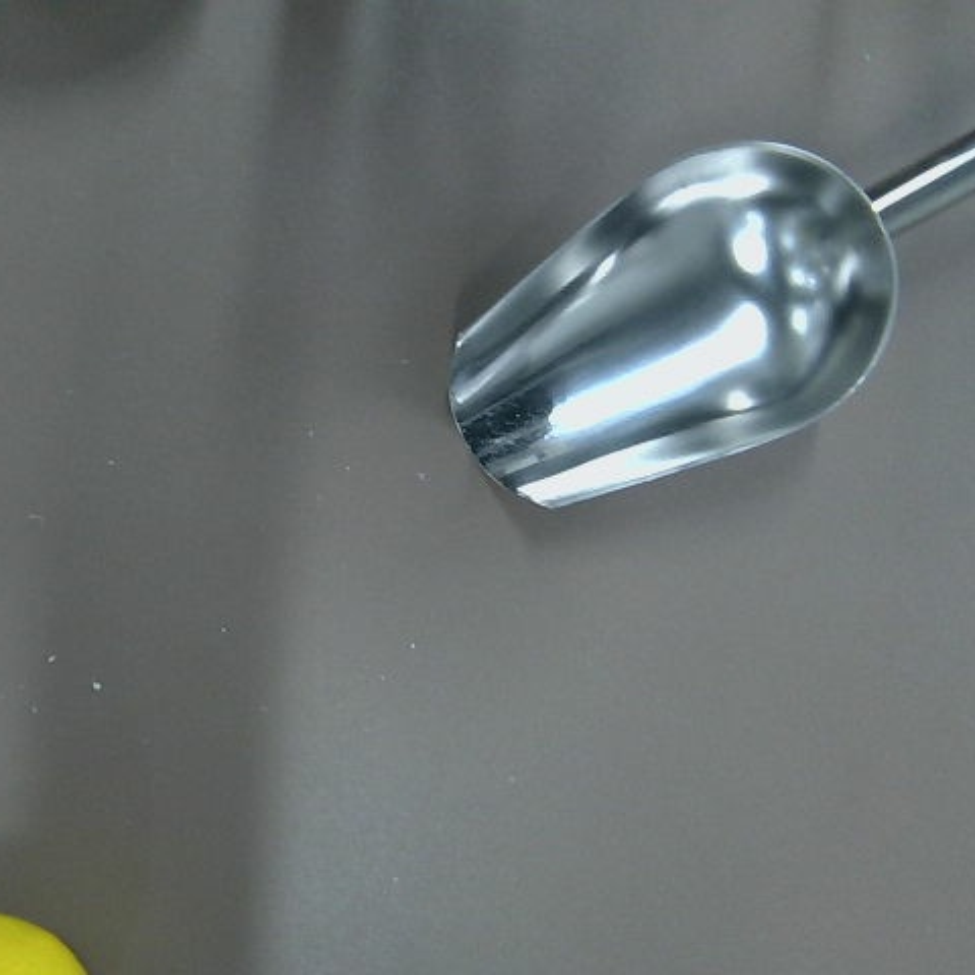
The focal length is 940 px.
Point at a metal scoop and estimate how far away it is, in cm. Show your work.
Pixel: (711, 315)
Opposite edges: (698, 154), (790, 432)
Span in pixels = sqrt((790 - 698)**2 + (432 - 154)**2) = 293 px
Actual span ~ 9.6 cm
Distance = focal length * actual span / span in pixels = 940 * 9.6 / 293 = 30.8 cm
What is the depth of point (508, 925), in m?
0.346
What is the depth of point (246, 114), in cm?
34.6
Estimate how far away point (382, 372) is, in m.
0.346
